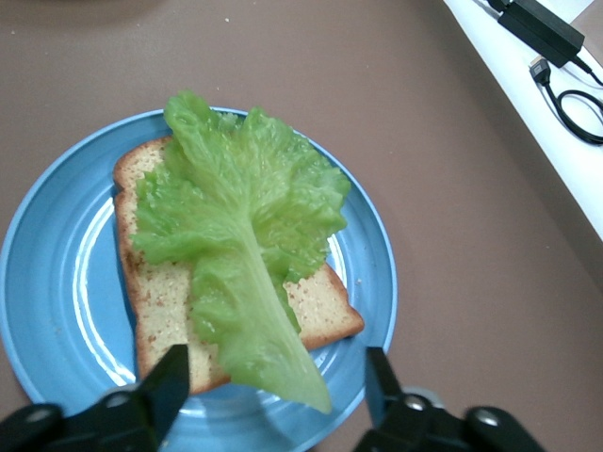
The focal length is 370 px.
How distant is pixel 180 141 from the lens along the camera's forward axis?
19.1cm

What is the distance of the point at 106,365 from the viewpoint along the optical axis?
0.169 meters

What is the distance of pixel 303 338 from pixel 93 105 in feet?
0.653

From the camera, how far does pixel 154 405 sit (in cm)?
11.7

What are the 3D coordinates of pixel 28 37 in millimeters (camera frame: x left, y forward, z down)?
(184, 242, -127)

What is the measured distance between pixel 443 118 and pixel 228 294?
0.285 meters

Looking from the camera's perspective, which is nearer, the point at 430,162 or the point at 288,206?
the point at 288,206

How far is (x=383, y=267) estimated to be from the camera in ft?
0.729

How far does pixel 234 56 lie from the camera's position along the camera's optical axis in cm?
29.5

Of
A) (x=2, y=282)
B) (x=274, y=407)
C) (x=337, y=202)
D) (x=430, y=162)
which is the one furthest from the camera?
(x=430, y=162)

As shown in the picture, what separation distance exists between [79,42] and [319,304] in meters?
0.245

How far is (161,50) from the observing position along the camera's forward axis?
0.274 meters

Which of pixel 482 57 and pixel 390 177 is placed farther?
pixel 482 57

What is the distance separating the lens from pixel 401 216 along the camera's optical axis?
0.279m

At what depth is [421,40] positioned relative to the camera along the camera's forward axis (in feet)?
1.303

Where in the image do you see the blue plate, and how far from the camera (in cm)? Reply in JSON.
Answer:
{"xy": [57, 283], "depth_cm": 17.3}

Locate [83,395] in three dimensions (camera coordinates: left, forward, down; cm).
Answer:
(9.6, 15.6, 7.3)

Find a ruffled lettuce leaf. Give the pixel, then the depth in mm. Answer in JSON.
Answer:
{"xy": [244, 236], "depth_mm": 174}

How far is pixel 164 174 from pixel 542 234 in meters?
0.316
